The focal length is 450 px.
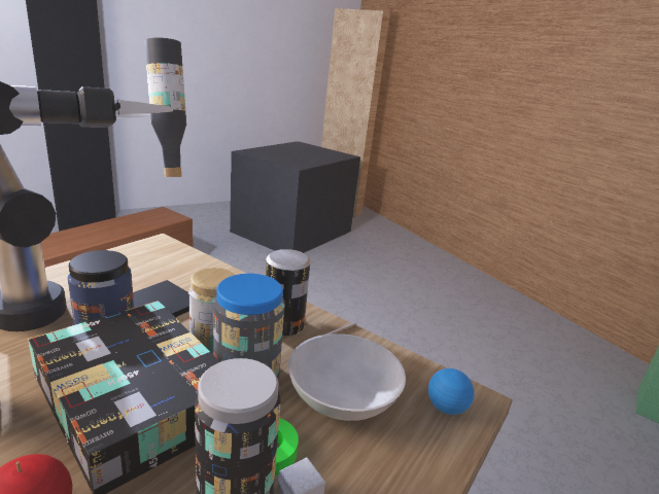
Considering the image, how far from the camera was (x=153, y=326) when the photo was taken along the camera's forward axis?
0.591m

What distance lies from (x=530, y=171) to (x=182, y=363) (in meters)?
2.605

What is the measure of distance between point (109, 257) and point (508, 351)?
2.066 metres

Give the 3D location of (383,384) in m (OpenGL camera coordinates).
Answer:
(0.071, -0.181, -0.599)

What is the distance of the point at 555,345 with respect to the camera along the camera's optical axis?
2345 mm

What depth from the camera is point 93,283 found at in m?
0.591

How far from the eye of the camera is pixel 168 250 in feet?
3.053

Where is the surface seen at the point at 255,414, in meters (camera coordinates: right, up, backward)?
(-0.058, -0.131, -0.354)

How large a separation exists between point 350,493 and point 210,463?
17.0cm

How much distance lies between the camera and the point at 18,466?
1.219 feet

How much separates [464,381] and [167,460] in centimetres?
35.5

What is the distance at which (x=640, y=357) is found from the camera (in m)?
2.306

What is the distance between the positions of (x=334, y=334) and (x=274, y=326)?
0.118 meters

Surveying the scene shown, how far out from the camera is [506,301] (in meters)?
2.730

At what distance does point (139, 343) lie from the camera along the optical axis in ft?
1.826

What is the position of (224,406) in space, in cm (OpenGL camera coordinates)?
(-8.1, -12.3, -34.9)

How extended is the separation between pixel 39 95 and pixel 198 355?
1.570ft

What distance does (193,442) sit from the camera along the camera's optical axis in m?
0.491
